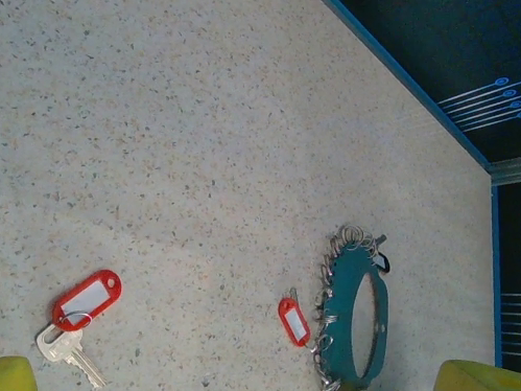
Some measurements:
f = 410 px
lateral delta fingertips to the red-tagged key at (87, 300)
Left: 9.0 centimeters

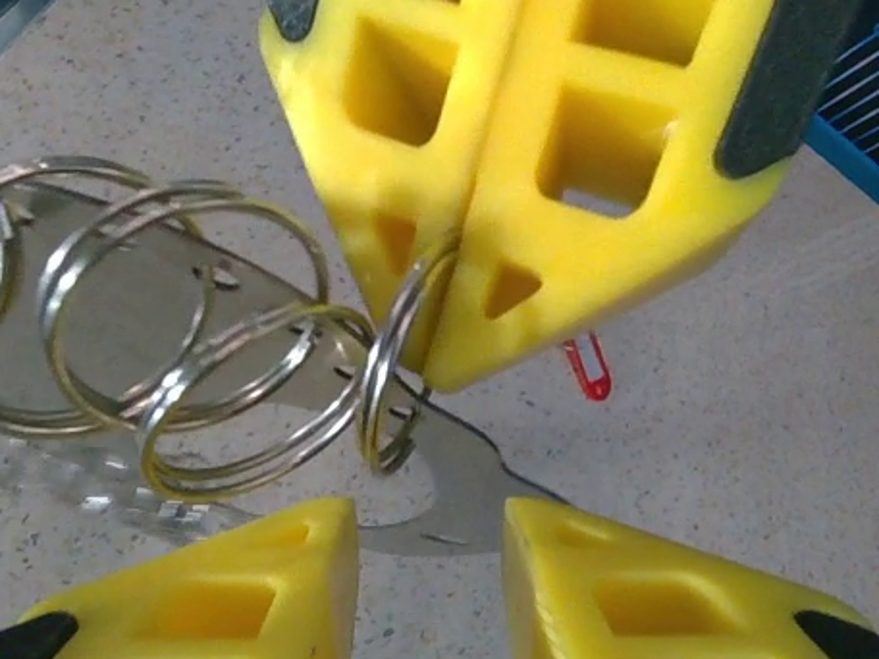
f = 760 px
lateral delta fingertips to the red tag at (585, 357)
Right: 9.0 centimeters

